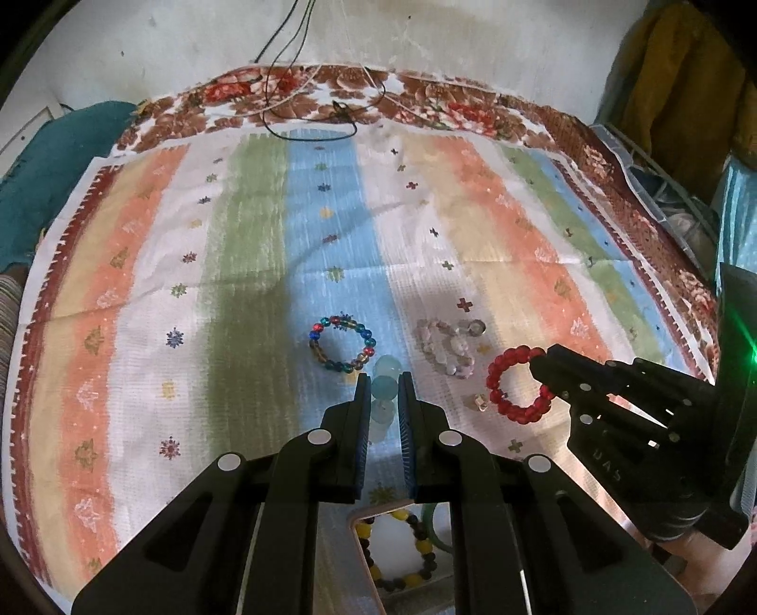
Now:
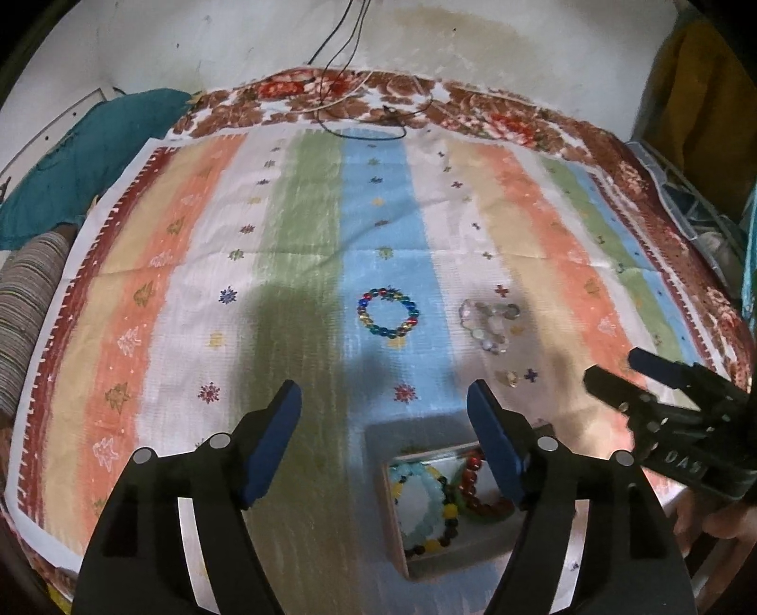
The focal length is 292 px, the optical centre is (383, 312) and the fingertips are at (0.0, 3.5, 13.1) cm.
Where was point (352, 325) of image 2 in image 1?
[304, 362]
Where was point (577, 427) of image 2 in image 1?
[551, 445]
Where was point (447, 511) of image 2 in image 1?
[422, 546]
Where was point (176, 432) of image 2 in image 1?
[146, 491]
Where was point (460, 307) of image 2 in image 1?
[420, 329]
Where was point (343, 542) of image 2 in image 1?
[326, 586]
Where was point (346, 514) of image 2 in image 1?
[325, 562]
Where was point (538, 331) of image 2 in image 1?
[507, 347]
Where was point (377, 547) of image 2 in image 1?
[358, 585]
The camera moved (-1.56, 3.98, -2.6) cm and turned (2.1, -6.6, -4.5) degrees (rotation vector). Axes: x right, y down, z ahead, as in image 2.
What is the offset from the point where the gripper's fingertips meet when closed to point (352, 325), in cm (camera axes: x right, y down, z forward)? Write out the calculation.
Match in image 1: (304, 362)
Lens distortion: small
With the camera's turn undone = (304, 362) rotated by (-2.1, 6.6, 4.5) degrees = (335, 367)
Disparity in y = 367 - 325 = 42 px
Pixels from centre = 367 - 312 = 55 px
Depth = (focal length * move down - pixels from centre * move ahead) / disparity = (292 * 3.98 - 55 * (-2.6)) / 42 = (1162.16 - (-143)) / 42 = 1305.16 / 42 = 31.1 cm
Right of the camera = (x - centre x) * depth / focal length = (352 - 383) * 31.1 / 292 = -3.3 cm
Down from the camera = (y - centre y) * depth / focal length = (325 - 312) * 31.1 / 292 = 1.4 cm
Offset = (right, down, depth) - fingertips = (-3.3, 1.4, 31.1) - (0.0, 3.5, 13.1) = (-3.3, -2.1, 18.0) cm
Is that point where the fingertips would close? no
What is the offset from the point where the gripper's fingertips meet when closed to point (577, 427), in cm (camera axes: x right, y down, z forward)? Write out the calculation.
Match in image 1: (551, 445)
Lens distortion: too large to triangulate
Estimated depth ≈ 25.3 cm
Right of the camera ≈ 21.6 cm
Down from the camera ≈ 12.9 cm
Offset = (right, down, depth) - fingertips = (21.6, 12.9, 25.3) - (0.0, 3.5, 13.1) = (21.6, 9.4, 12.2) cm
Is that point where the fingertips would close? no
